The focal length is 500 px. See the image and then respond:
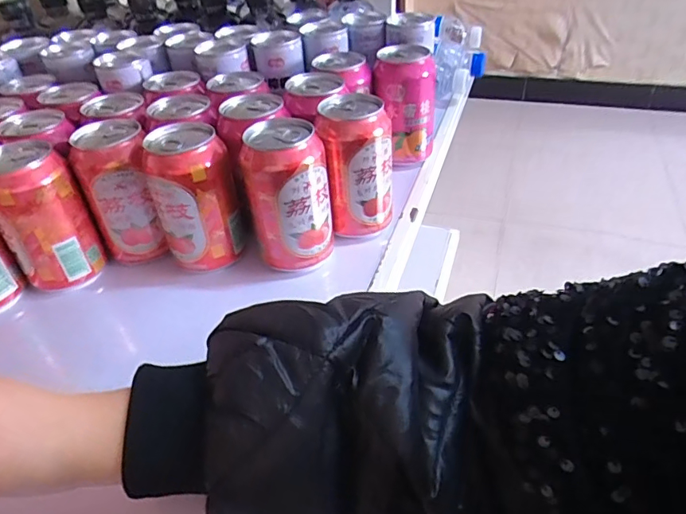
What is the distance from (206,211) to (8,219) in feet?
0.470

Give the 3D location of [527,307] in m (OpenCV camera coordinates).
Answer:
(0.094, 0.026, 0.257)

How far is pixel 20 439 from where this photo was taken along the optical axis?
0.207 metres

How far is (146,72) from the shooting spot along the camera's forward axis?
500 mm

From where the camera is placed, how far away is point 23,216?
0.370m

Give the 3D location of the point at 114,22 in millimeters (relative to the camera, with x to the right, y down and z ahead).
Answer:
(-284, -290, 623)

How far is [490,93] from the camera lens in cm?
271.0

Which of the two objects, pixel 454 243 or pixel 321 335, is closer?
pixel 321 335

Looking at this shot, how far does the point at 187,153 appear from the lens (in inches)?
14.50

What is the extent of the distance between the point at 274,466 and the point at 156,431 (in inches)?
2.92

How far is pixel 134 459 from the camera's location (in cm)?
24.7

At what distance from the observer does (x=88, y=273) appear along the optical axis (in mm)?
422

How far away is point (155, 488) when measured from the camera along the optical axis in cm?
24.7

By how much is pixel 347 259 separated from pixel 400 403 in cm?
23.4

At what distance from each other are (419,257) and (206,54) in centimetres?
71.8

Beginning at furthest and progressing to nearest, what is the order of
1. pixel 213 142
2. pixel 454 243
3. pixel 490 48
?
pixel 490 48, pixel 454 243, pixel 213 142

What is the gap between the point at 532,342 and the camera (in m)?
0.239

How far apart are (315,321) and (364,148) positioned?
197mm

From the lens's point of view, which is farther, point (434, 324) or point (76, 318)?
point (76, 318)

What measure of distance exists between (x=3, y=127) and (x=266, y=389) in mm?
365

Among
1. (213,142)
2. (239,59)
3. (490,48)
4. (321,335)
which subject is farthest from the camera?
(490,48)

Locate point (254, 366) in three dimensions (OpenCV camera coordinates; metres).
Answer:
(-0.040, 0.049, 0.225)

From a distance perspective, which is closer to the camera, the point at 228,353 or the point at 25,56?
the point at 228,353
